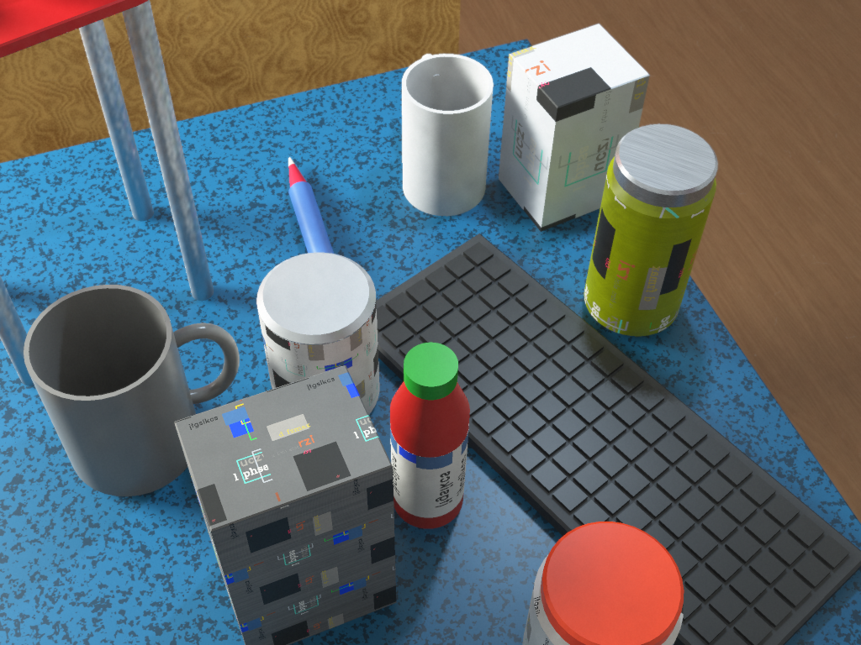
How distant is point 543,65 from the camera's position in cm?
79.7

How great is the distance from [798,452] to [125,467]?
0.443 meters

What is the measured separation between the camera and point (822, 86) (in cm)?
226.0

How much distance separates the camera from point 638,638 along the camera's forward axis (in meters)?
0.561

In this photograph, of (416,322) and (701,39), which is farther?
(701,39)

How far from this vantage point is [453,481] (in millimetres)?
674

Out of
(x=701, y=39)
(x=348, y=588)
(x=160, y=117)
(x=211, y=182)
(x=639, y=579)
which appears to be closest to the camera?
(x=639, y=579)

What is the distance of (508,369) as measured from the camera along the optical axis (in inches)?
30.26

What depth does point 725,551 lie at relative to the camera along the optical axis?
2.250 ft

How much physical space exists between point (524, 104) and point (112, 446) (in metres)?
0.379

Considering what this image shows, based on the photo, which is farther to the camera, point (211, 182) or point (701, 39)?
point (701, 39)

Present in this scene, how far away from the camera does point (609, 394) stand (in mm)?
757

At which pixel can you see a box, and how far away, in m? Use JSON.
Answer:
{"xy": [296, 506], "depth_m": 0.542}

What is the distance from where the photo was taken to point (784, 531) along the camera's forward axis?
698 mm

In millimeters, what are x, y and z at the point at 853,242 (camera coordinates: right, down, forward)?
(762, -145, 1998)

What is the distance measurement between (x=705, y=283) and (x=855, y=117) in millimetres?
566

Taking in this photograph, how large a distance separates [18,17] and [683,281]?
0.454 meters

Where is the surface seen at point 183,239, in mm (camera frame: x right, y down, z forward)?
(-172, -58, 771)
